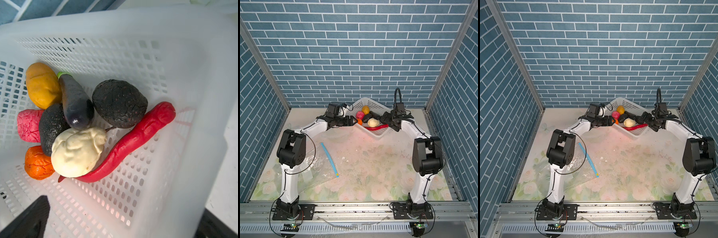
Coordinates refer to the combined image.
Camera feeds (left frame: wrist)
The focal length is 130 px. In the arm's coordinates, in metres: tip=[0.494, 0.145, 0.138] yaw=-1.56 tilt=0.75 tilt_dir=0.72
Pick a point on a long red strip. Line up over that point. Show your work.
Long red strip: pixel (131, 144)
Going straight down, the gripper lands at: (152, 167)
Offset right in the image ≈ -0.021 m
Offset up in the image ≈ 0.031 m
Image right, in the arm's axes = (cos(yaw), sin(yaw)) = (cos(-1.56), sin(-1.56)) = (0.011, -1.000)
Image up, in the arm's axes = (-sin(yaw), cos(yaw)) = (1.000, 0.011)
Move = offset right · image right + offset up · image up = -0.021 · (0.011, -1.000) + 0.031 · (1.000, 0.011) = (0.031, 0.021) m
Target = tip + move = (0.494, 0.145) + (0.031, 0.021) = (0.525, 0.166) m
Length of the move = √(0.031² + 0.021²) = 0.037 m
Already lined up (within 0.02 m)? 0.037 ≥ 0.02, so no
